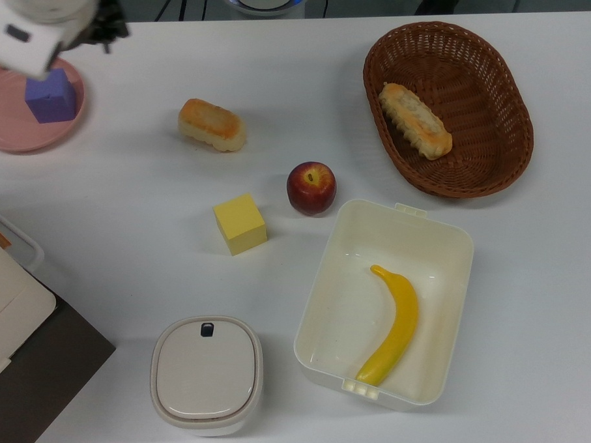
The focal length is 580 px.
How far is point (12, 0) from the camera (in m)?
0.503
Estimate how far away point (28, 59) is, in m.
0.533
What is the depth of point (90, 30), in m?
0.617
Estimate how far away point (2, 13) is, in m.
0.521
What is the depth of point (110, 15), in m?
0.652
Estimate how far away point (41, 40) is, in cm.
53.1
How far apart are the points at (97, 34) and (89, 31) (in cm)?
7.0
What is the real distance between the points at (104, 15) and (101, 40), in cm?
3.7
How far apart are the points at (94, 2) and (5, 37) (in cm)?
8.8
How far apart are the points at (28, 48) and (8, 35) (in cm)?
2.0
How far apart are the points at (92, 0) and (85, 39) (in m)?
0.078
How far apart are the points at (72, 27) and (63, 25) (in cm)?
1.1
